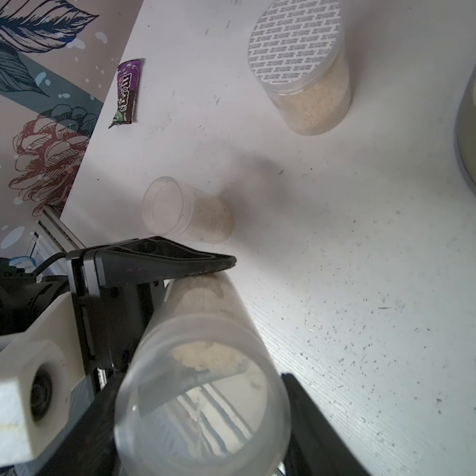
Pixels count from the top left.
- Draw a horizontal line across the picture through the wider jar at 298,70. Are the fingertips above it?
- No.
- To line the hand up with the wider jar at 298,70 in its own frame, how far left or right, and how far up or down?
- Shift 8.2 centimeters right and 10.4 centimeters up.
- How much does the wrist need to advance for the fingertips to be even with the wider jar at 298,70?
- The wider jar at 298,70: 20.8 centimeters.
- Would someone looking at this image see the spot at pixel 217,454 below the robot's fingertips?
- Yes.
